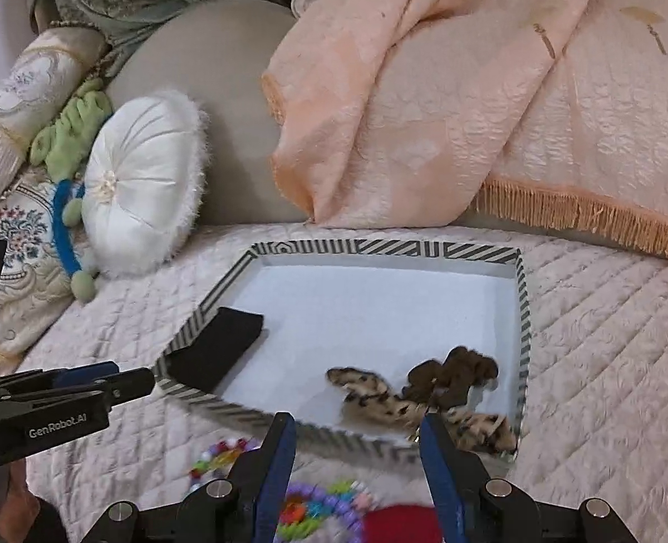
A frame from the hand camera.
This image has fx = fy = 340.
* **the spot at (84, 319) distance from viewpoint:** 52.9 centimeters
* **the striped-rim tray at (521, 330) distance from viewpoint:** 24.4 centimeters
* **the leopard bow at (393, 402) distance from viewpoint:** 22.3 centimeters
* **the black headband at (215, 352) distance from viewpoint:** 29.9 centimeters
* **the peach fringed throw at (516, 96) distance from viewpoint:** 30.6 centimeters
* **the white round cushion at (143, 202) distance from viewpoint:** 52.6 centimeters
